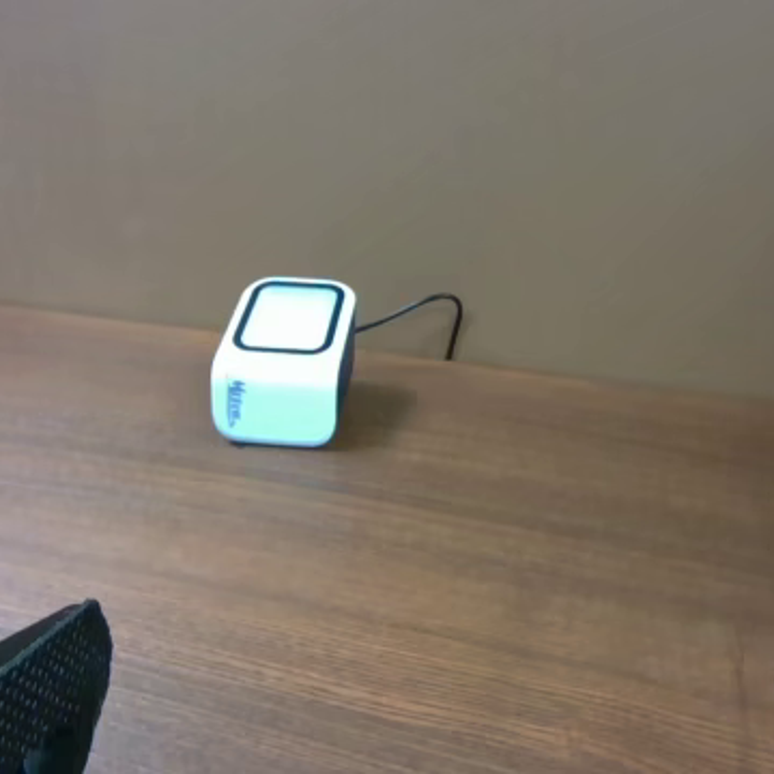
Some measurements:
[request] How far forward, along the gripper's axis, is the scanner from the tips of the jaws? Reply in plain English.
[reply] Approximately 372mm.
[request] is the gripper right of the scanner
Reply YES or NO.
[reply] YES.
